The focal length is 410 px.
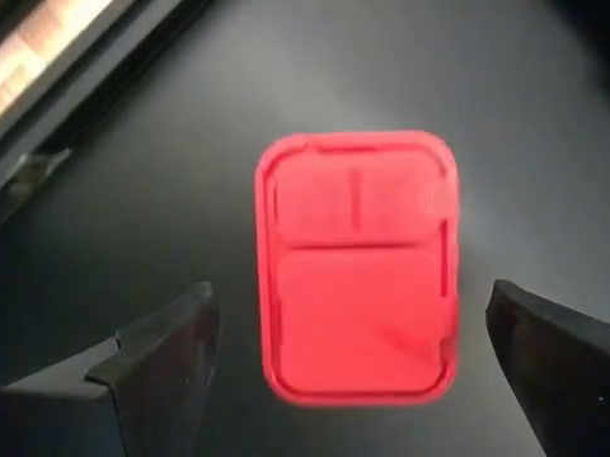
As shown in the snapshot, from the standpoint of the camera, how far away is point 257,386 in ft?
0.608

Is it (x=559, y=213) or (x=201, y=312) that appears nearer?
(x=201, y=312)

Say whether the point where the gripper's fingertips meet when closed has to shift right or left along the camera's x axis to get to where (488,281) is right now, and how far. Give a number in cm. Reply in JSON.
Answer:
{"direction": "right", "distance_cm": 6.4}

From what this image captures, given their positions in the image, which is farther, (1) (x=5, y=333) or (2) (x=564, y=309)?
(1) (x=5, y=333)

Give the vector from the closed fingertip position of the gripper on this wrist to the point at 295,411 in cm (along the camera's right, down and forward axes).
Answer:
(-1.7, 6.3, 7.5)

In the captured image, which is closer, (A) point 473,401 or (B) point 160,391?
(B) point 160,391

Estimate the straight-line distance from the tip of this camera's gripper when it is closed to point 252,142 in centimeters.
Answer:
9.6

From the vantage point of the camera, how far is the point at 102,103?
0.584 feet

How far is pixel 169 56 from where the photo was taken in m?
0.178

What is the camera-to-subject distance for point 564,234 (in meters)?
0.165

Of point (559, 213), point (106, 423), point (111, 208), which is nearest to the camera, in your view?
point (106, 423)

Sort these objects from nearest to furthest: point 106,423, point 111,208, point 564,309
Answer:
1. point 106,423
2. point 564,309
3. point 111,208

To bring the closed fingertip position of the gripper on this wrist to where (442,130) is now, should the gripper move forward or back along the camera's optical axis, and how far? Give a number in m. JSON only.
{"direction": "forward", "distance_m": 0.059}

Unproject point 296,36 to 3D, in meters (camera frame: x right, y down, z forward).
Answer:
(-0.003, -0.080, 0.171)

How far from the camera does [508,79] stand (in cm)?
16.3

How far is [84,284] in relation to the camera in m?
0.191

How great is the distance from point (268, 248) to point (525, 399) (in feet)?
0.219

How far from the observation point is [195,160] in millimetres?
181

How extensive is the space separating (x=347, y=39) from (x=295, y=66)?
0.079 ft

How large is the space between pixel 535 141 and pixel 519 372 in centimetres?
11.1

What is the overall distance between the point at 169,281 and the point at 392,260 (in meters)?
0.123

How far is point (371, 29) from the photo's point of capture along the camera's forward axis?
168 mm

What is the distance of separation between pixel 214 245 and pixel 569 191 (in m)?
0.151

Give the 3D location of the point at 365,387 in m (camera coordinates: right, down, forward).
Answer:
(0.015, 0.038, 0.098)

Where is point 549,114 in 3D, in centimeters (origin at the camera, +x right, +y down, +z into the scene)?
(9.9, -4.6, 16.2)

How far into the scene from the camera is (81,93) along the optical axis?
171 mm

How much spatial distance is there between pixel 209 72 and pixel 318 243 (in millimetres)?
115
